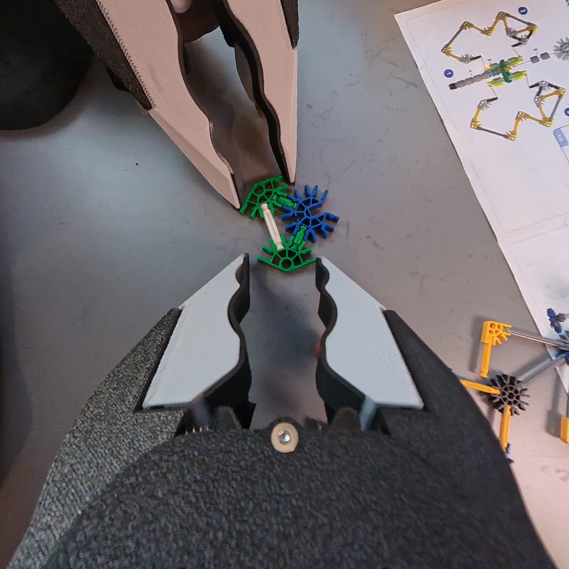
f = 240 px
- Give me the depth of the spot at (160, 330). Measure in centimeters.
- 8.4 centimeters
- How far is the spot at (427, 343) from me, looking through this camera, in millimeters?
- 152 millimeters
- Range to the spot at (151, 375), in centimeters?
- 6.9 centimeters
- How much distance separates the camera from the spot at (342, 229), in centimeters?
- 16.1 centimeters
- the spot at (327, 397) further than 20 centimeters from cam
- no
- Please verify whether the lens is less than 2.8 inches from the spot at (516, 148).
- no
